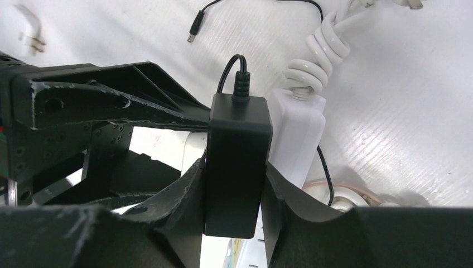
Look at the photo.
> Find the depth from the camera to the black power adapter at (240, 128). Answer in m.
Around 0.111 m.
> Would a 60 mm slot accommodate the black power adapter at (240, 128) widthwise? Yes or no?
yes
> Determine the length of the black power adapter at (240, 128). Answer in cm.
It comes to about 9.3 cm.
